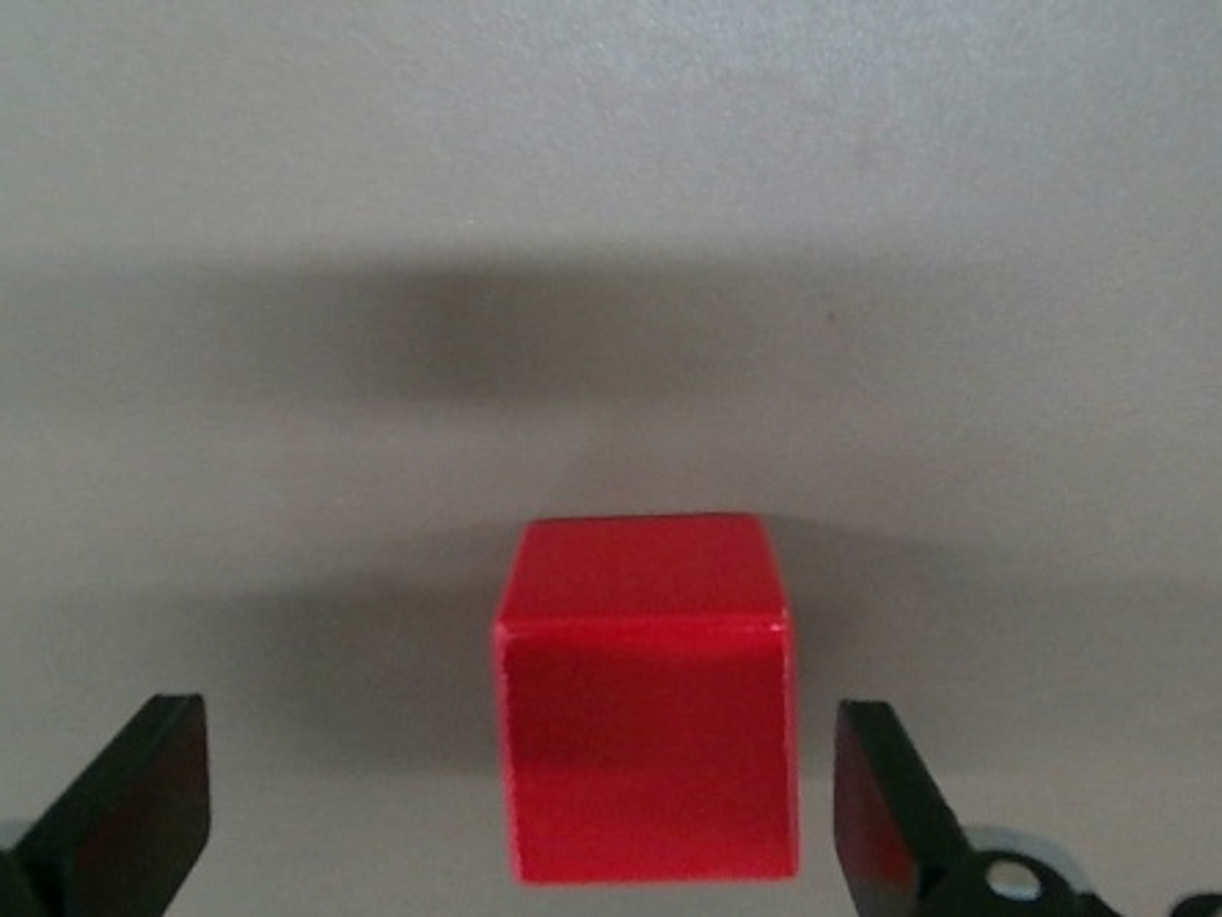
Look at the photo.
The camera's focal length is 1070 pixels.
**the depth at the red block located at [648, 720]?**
About 16.8cm

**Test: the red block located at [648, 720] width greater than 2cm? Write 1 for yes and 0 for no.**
1

